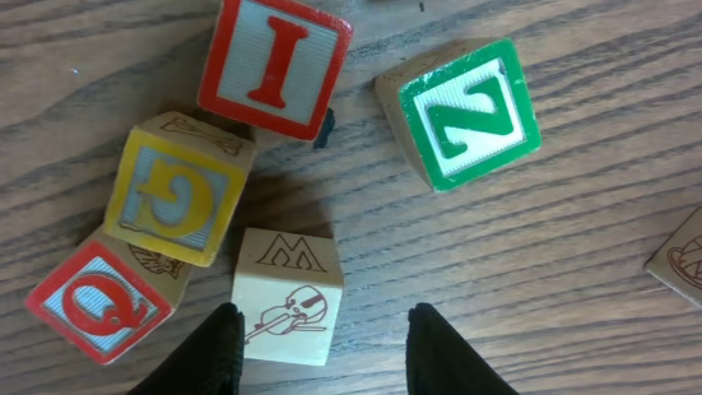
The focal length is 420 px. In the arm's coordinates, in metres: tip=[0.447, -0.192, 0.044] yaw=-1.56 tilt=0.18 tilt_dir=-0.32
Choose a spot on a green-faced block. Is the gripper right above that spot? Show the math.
Green-faced block: at (452, 94)
Going straight down, the gripper lands at: (312, 282)
Offset right in the image ≈ 0.033 m
Offset up in the image ≈ 0.052 m
Image right, in the arm's axes = (cos(yaw), sin(yaw)) = (cos(-1.56), sin(-1.56)) = (0.011, -1.000)
Image up, in the arm's axes = (-sin(yaw), cos(yaw)) = (1.000, 0.011)
Move = offset right × image right + offset up × image up = 0.033 × (0.011, -1.000) + 0.052 × (1.000, 0.011) = (0.052, -0.032) m
Goal = tip + move = (0.447, -0.192) + (0.052, -0.032) = (0.499, -0.224) m
Distance to move = √(0.052² + (-0.032)²) = 0.061 m
Lined up (within 0.02 m)? 0.061 ≥ 0.02, so no
